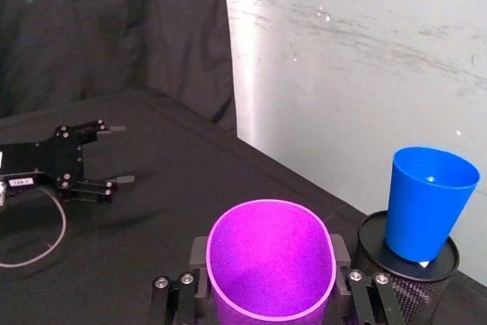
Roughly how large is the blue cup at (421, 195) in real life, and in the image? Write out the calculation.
Physical size: about 9.4 cm
Opposite edges: (392, 249), (445, 152)
Size in the image = sqrt((445 - 392)^2 + (249 - 152)^2) = 111 px
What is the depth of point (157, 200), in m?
0.523
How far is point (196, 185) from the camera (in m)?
0.559
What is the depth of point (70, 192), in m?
0.380
